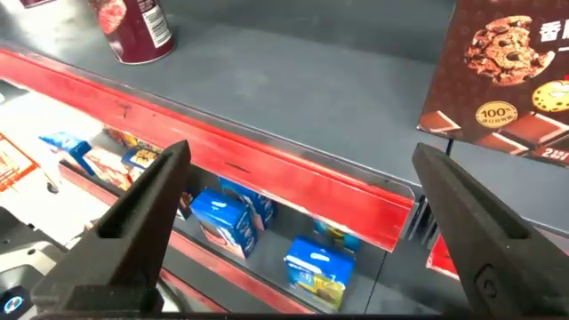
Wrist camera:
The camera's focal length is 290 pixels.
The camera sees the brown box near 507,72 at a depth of 15 centimetres.
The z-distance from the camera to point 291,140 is 21 centimetres.
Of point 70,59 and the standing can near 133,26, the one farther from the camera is point 70,59.
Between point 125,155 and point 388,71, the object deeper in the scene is point 125,155.
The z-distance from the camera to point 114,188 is 67 centimetres.
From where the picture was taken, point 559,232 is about 15 centimetres away.
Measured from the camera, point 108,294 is 6 centimetres away.
